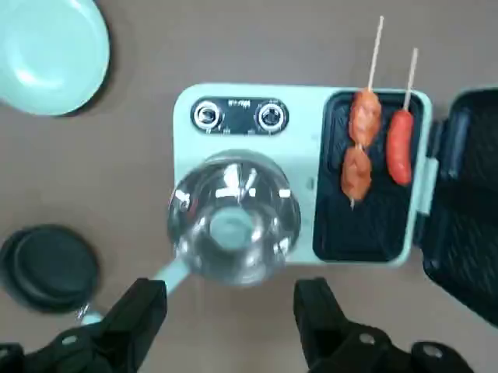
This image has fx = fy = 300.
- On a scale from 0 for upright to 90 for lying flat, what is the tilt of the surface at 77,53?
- 88 deg
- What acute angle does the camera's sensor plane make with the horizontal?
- 12 deg
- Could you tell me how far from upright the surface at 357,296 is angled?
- 90 deg
